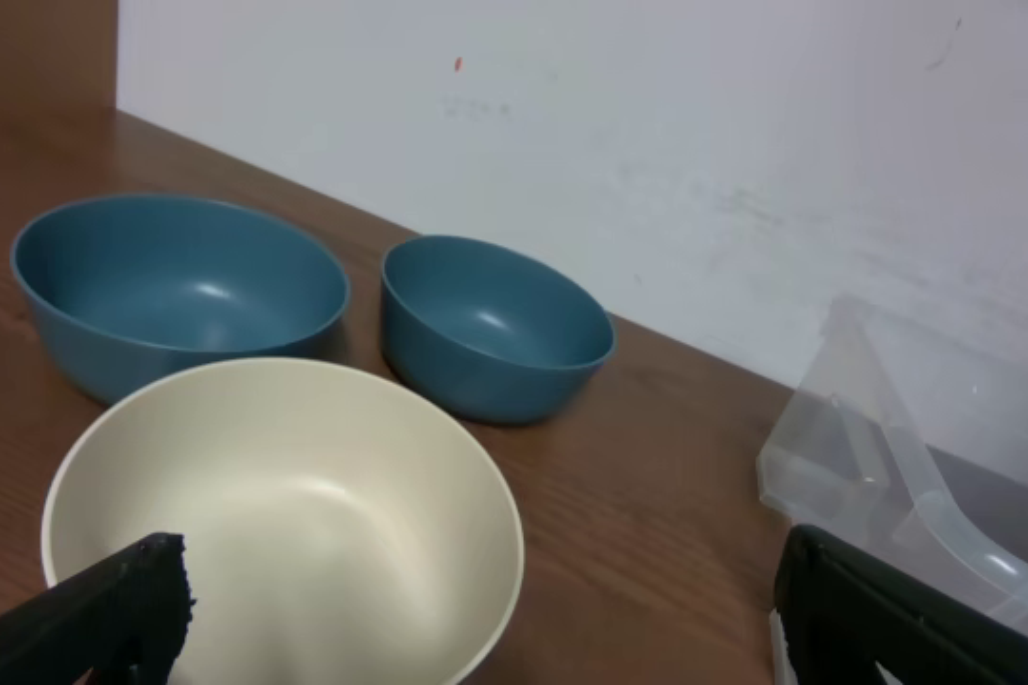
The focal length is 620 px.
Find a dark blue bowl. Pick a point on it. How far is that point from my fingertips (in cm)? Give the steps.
Where the fingertips would meet: at (464, 562), depth ≈ 9.5 cm
Dark blue bowl: at (497, 333), depth ≈ 49.2 cm
Forward = object depth - fingertip depth = 49.2 - 9.5 = 39.7 cm
Right of the fingertips ≈ 2.2 cm
Down from the fingertips ≈ -4.2 cm
Straight-line distance = sqrt(forward^2 + right^2 + down^2) = sqrt(39.7^2 + 2.2^2 + (-4.2)^2) = 40.0 cm
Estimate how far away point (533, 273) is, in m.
0.482
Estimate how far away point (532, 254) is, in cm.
60.6
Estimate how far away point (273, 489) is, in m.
0.294
